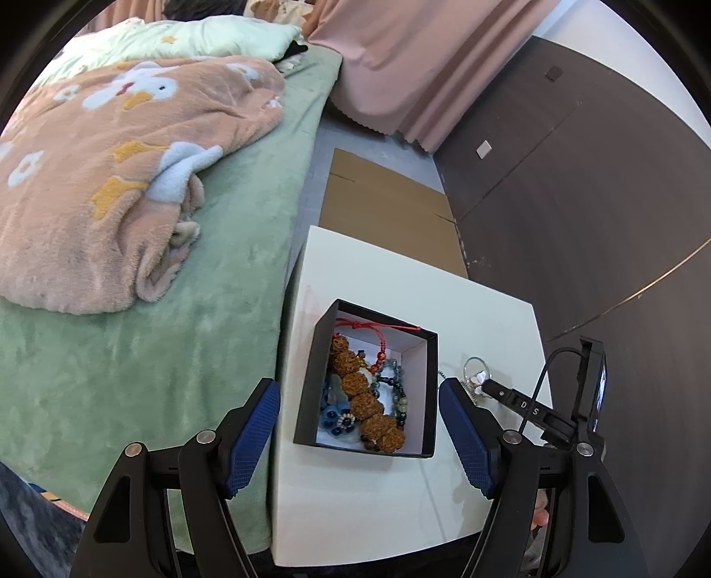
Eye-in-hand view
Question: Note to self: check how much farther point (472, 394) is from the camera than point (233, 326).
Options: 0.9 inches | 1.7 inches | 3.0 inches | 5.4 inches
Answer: 3.0 inches

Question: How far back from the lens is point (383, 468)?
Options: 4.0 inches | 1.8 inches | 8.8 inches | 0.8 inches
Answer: 8.8 inches

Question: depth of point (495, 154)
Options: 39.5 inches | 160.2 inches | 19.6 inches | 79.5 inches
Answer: 39.5 inches

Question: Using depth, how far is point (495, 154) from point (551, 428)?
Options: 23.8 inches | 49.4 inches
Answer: 49.4 inches

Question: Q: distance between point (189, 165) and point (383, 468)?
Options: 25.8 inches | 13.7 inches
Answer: 13.7 inches

